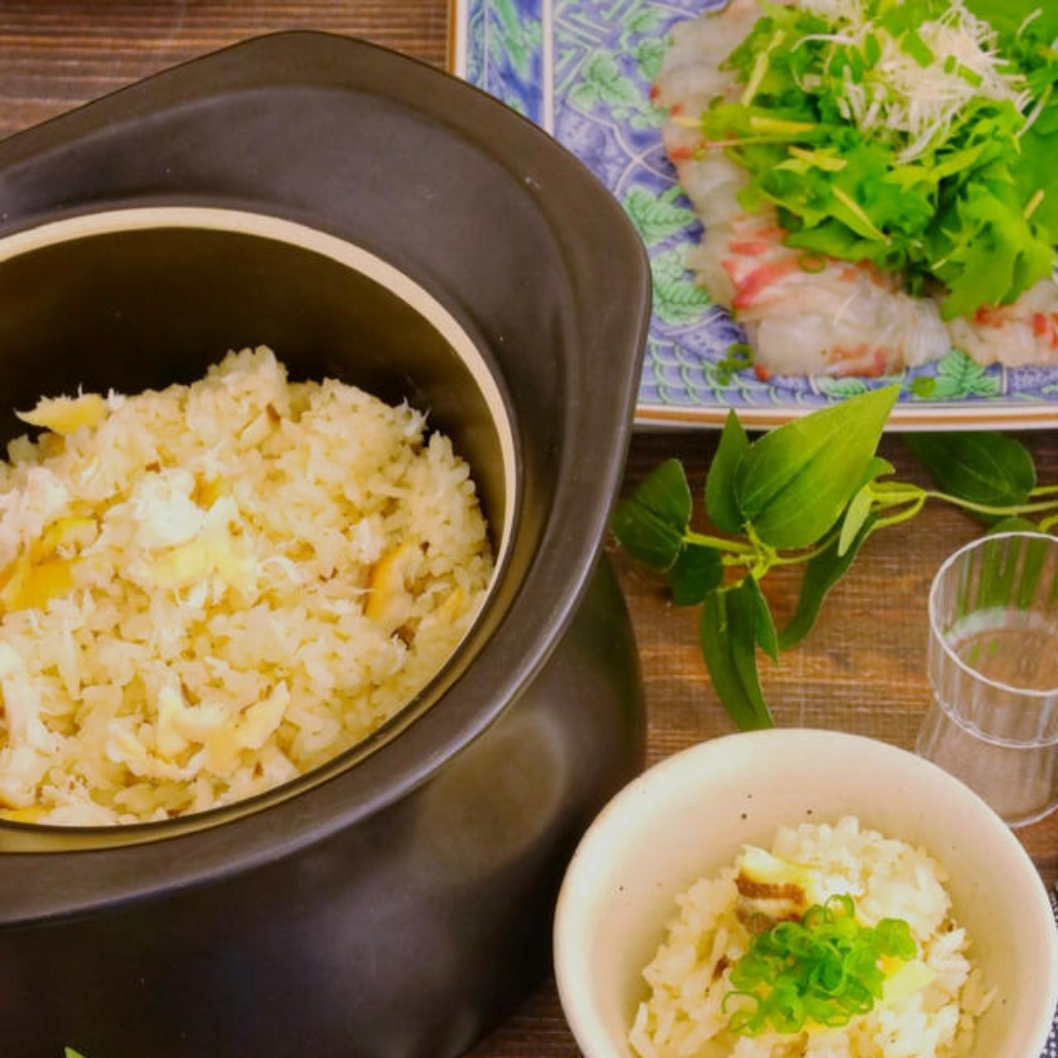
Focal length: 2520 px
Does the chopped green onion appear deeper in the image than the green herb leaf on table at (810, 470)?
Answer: no
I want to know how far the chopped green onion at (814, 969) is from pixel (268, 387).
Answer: roughly 0.212 metres
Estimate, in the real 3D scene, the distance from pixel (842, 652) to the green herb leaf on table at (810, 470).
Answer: roughly 0.076 metres
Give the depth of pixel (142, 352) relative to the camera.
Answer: roughly 0.697 metres
